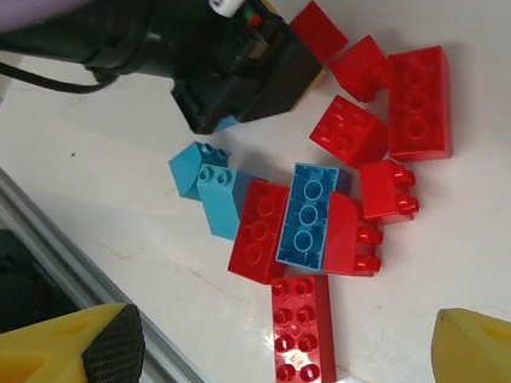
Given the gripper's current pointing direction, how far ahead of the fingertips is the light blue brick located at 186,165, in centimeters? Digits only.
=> 23.5
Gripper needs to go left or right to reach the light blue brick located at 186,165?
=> left
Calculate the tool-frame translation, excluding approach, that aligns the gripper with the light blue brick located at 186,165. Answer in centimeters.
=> 7.0 to the left, 8.5 down
